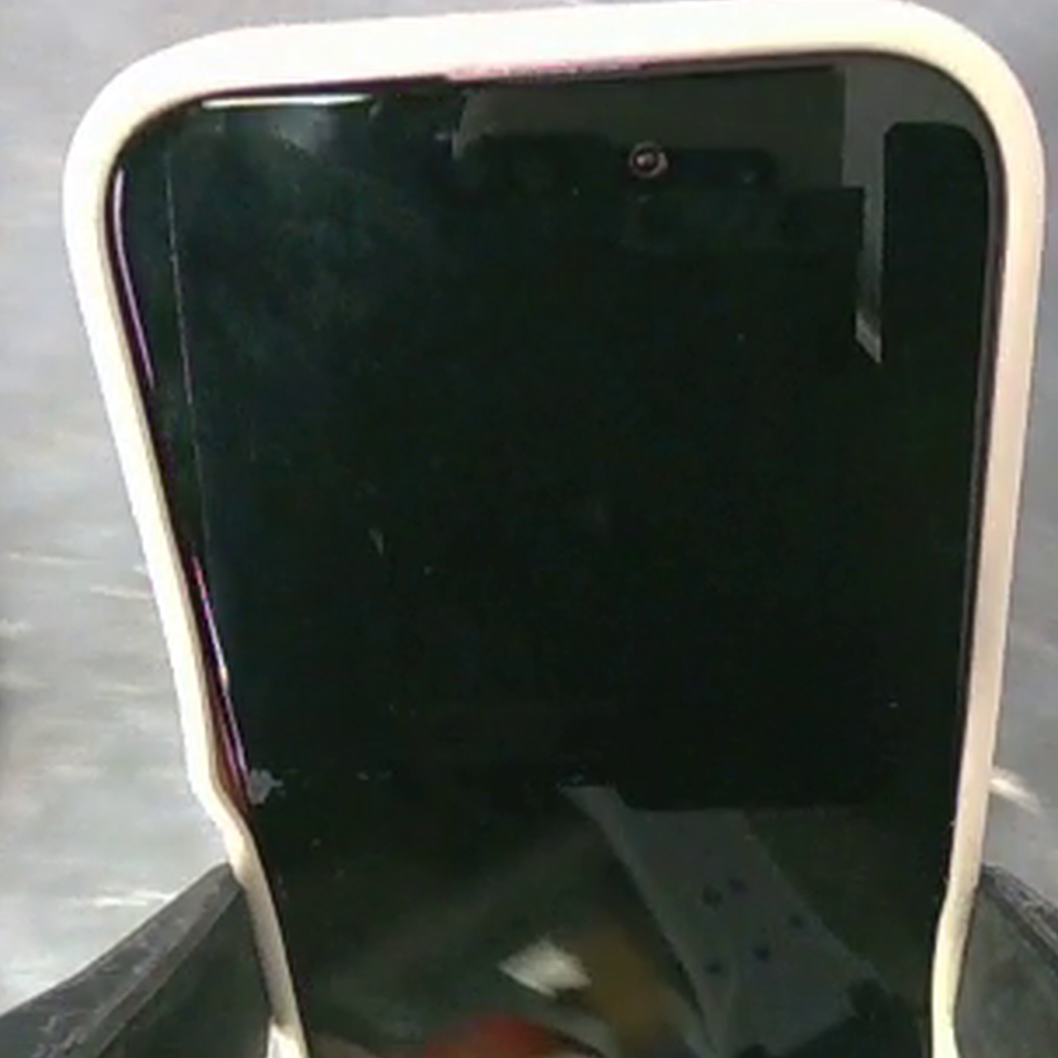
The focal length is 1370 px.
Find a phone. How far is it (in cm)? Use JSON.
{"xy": [582, 502], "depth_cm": 11.4}
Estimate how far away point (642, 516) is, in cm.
11.4
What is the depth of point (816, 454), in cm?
11.2
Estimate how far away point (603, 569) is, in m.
0.116
